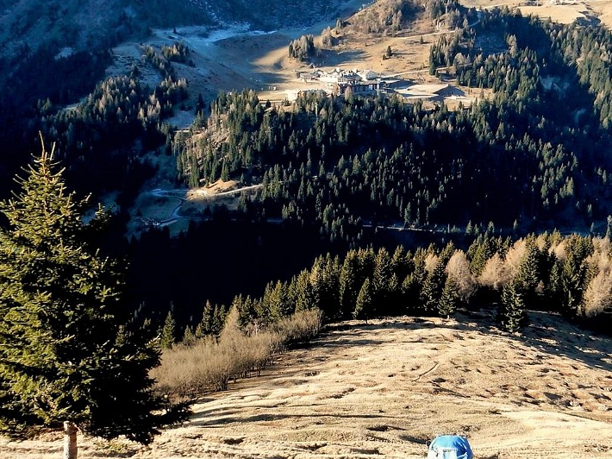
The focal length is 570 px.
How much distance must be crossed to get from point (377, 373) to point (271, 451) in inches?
1099

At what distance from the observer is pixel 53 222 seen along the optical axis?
18.0 meters

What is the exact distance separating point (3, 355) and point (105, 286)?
13.3ft

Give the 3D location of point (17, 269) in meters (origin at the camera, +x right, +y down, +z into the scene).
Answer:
(-9.19, 1.33, 17.84)

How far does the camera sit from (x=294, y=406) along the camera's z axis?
47743 mm

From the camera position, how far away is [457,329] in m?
77.4

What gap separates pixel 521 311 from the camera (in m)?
78.9

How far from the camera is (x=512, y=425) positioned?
147 ft

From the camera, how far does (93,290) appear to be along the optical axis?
17978mm

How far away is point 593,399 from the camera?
57901mm

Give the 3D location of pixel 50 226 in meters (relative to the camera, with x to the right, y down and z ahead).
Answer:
(-8.23, -0.04, 18.12)

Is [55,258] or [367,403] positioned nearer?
[55,258]

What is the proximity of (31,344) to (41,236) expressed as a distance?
3413mm

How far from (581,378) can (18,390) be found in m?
61.4

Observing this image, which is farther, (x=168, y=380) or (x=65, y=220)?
(x=168, y=380)

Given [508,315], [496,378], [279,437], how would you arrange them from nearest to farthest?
1. [279,437]
2. [496,378]
3. [508,315]

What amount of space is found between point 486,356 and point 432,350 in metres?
5.93

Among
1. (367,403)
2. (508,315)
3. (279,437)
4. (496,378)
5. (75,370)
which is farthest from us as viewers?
(508,315)

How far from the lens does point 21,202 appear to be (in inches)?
741

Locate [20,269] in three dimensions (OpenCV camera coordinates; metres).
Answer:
(-9.08, 1.33, 17.80)

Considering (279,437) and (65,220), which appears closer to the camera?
(65,220)

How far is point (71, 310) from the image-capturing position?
1772 cm

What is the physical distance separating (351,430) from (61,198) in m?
29.0
